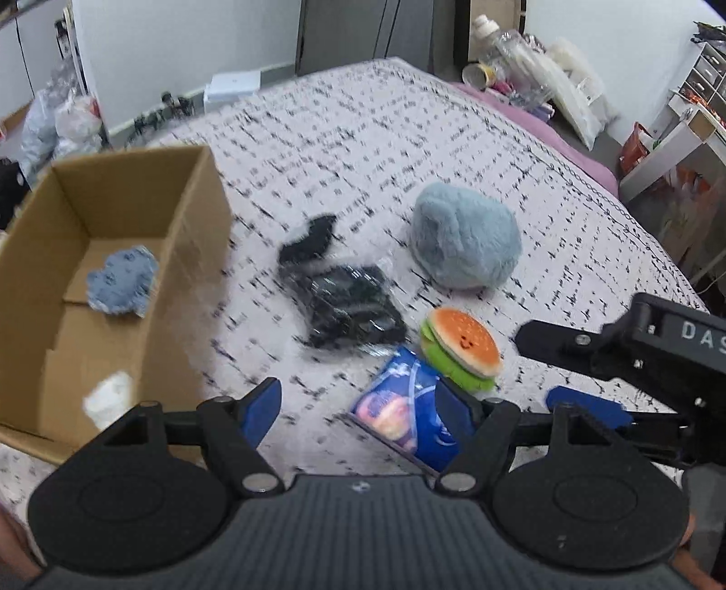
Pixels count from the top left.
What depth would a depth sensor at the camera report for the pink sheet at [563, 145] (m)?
about 0.479 m

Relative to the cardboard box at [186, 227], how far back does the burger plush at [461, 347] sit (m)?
about 0.028 m

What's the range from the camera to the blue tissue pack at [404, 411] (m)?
about 0.183 m

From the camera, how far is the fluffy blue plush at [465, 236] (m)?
about 0.219 m

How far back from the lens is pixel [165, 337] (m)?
about 0.139 m

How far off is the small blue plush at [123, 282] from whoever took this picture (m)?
about 0.203 m

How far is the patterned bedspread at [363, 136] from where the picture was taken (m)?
about 0.357 m

